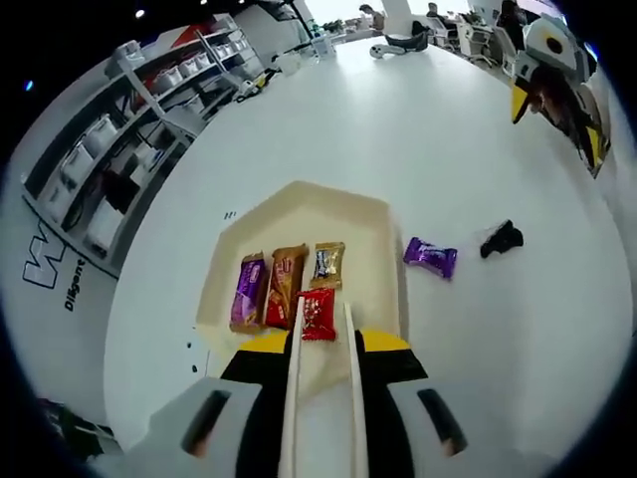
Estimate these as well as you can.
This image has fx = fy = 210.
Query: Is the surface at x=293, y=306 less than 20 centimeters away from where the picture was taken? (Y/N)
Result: Y.
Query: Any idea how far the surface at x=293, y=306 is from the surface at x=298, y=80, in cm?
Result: About 82.6 centimeters.
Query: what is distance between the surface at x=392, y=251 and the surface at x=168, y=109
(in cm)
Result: About 316.1 centimeters.
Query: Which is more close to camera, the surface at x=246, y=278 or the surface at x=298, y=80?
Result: The surface at x=246, y=278.
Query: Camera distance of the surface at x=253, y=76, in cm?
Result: About 253.6 centimeters.
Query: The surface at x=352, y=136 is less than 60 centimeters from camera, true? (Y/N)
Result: Y.
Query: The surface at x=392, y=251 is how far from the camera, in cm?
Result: About 14.1 centimeters.
